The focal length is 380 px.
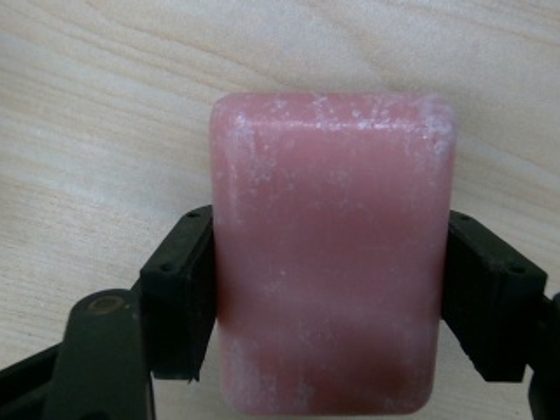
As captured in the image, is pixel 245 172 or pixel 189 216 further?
pixel 189 216

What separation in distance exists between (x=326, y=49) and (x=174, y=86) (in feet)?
0.141

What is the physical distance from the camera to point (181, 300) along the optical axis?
0.225ft

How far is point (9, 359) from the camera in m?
0.126

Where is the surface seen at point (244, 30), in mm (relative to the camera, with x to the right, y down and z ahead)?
(-10, -48, 102)

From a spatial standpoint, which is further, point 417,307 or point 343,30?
point 343,30

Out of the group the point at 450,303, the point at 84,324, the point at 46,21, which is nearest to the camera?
the point at 84,324

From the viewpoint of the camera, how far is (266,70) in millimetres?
104

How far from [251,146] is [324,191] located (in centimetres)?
1.6

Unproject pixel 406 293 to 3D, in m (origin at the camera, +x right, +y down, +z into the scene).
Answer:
(0.026, 0.017, 0.076)

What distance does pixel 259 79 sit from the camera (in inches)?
4.11

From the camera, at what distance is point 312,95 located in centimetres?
7.3

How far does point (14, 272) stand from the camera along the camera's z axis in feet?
0.392

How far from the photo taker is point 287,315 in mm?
78

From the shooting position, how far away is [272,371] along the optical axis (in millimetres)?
81

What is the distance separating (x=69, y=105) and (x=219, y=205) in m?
0.063

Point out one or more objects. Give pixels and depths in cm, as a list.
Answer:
- wooden table (53,132): 11.0 cm

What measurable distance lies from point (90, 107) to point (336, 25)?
0.235 ft
